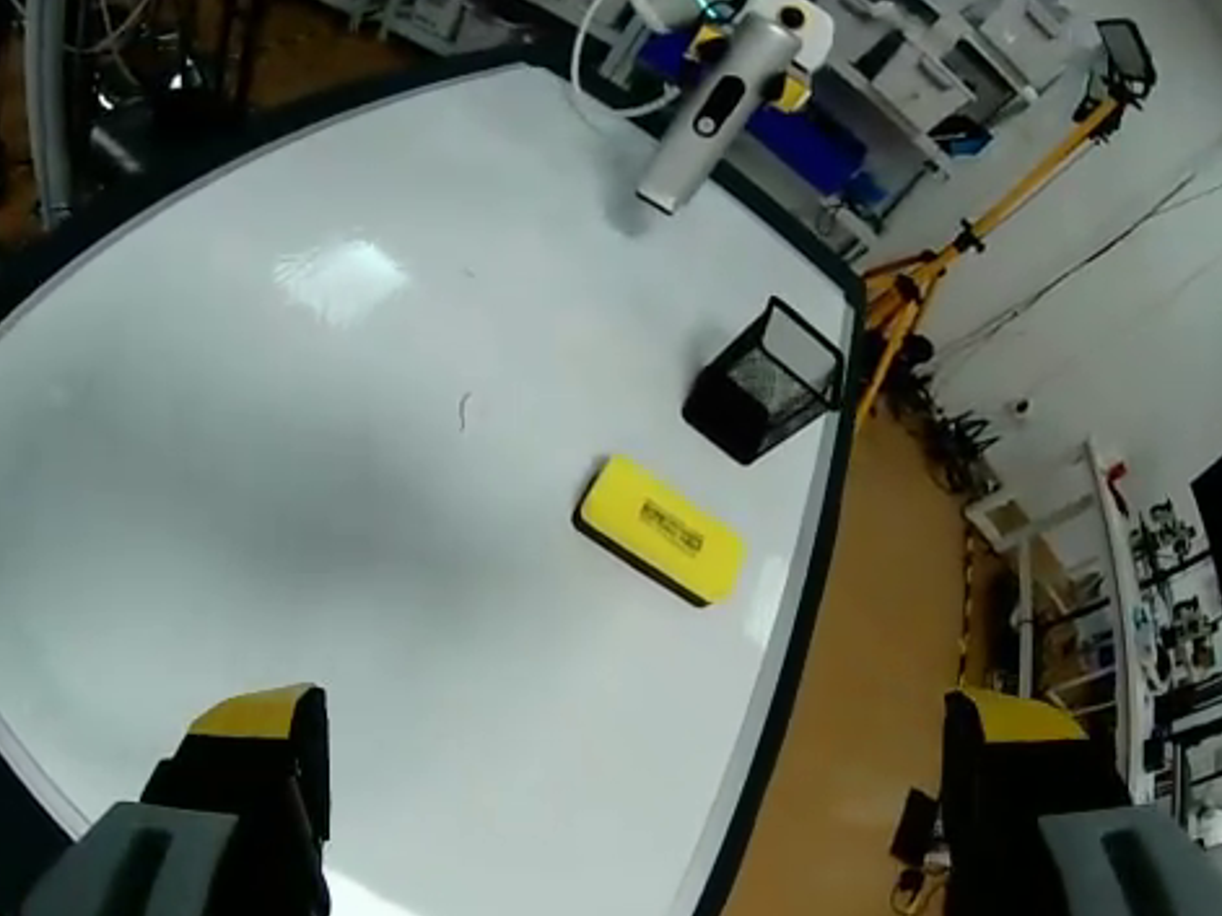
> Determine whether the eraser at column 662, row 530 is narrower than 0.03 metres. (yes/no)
no
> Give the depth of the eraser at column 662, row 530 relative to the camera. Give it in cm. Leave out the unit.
33.5
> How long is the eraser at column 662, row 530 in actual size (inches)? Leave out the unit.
4.5
